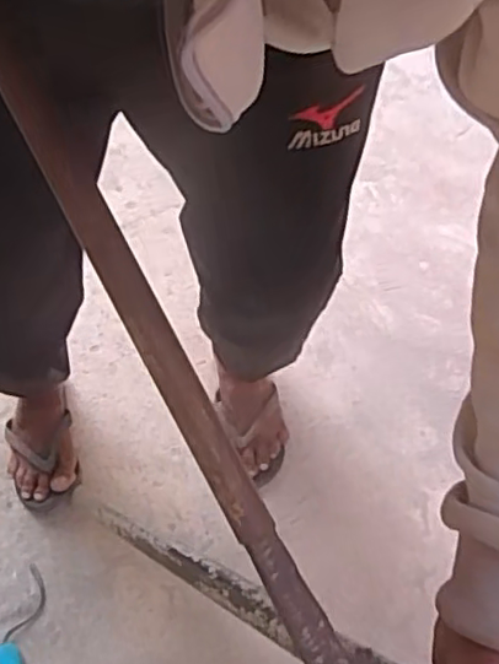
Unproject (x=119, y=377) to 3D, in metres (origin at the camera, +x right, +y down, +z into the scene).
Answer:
(-0.203, 0.073, 1.134)

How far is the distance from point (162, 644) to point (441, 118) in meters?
1.055

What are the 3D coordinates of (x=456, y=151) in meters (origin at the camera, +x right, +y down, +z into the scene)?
(0.364, -0.318, 1.455)

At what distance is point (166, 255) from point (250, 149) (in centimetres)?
56.9

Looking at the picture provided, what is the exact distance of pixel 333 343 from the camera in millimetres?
1198

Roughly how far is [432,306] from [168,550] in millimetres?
713

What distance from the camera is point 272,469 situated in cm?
104.6

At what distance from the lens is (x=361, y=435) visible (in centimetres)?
112.6

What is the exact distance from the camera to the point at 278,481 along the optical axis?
41.93 inches

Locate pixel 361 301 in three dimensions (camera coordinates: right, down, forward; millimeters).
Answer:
(175, -44, 1240)

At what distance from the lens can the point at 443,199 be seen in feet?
4.545

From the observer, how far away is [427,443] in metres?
1.125

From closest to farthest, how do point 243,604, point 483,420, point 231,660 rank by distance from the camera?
point 483,420, point 243,604, point 231,660

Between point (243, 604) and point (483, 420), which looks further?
point (243, 604)

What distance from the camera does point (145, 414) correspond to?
1104 millimetres

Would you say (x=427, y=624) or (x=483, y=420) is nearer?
(x=483, y=420)

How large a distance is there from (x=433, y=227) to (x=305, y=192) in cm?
69.4

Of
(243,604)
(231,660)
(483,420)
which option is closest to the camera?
(483,420)

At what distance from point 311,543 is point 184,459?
0.214 m

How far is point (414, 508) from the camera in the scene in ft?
3.492

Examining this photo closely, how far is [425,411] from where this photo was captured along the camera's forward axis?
3.773ft

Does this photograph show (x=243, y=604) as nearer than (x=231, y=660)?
Yes

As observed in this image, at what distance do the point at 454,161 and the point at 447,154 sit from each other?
0.020 metres
